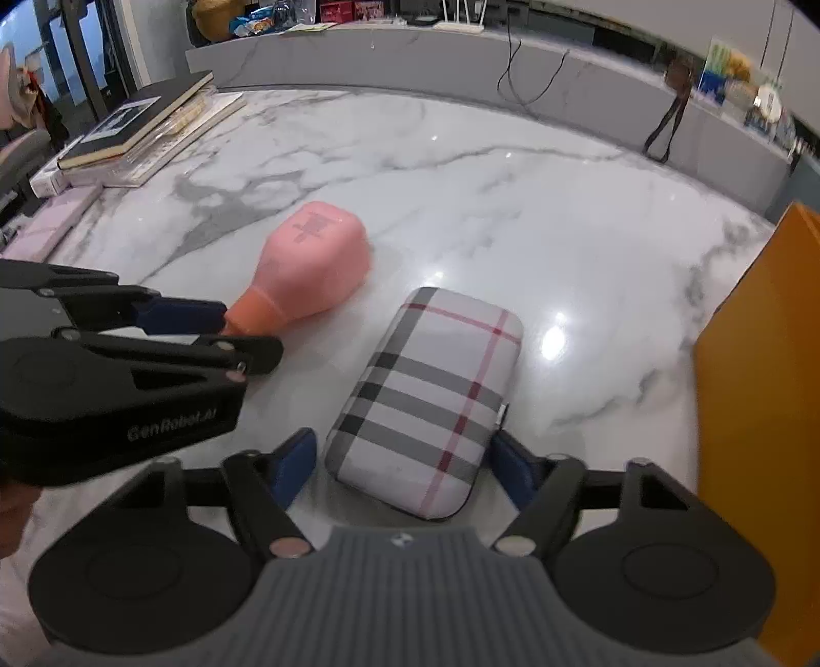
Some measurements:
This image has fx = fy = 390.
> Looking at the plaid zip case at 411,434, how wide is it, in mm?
That'd be about 59 millimeters.
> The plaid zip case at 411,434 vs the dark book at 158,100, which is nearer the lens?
The plaid zip case is nearer the lens.
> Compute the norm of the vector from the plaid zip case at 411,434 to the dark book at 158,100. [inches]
Around 20.2 inches, point to point.
